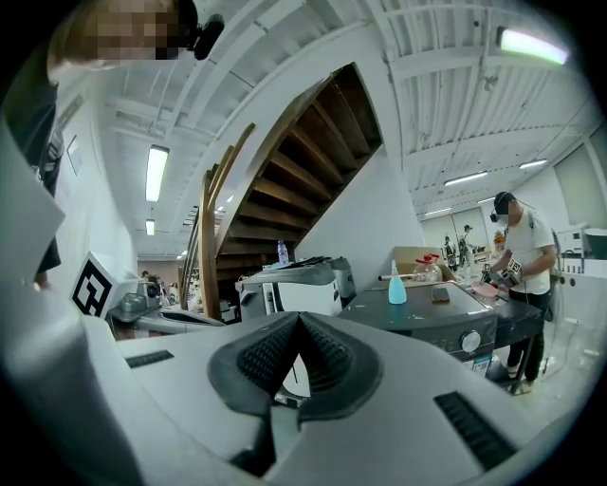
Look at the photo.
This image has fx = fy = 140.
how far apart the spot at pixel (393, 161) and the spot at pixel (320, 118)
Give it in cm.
140.0 centimetres
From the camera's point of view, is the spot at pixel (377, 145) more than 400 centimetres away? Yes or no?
no
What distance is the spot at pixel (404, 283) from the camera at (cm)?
89.2 centimetres
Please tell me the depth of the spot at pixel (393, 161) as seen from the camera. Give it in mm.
1754 millimetres
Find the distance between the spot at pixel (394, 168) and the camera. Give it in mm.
1667 millimetres
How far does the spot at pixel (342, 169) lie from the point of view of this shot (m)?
1.812 metres
